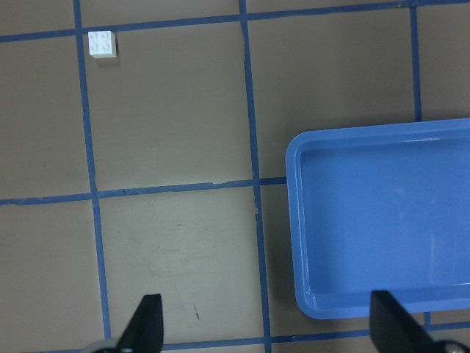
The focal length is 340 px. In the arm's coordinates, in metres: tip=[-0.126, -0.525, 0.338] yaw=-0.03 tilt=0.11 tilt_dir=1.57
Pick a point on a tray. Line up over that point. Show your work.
Tray: pixel (379, 194)
Going straight down, the gripper lands at: (248, 215)
Gap right in the image ≈ 0.192 m
Gap up in the image ≈ 0.028 m
Image right, in the arm's axes = (cos(yaw), sin(yaw)) = (cos(-0.03), sin(-0.03)) = (1.000, -0.030)
Image up, in the arm's axes = (-sin(yaw), cos(yaw)) = (0.030, 1.000)
Move = gap right × image right + gap up × image up = 0.192 × (1.000, -0.030) + 0.028 × (0.030, 1.000) = (0.193, 0.022) m
Target = tip + move = (-0.126, -0.525) + (0.193, 0.022) = (0.067, -0.503) m
Length of the move = √(0.193² + 0.022²) = 0.194 m
Lined up before the move (within 0.02 m)? 0.194 ≥ 0.02, so no
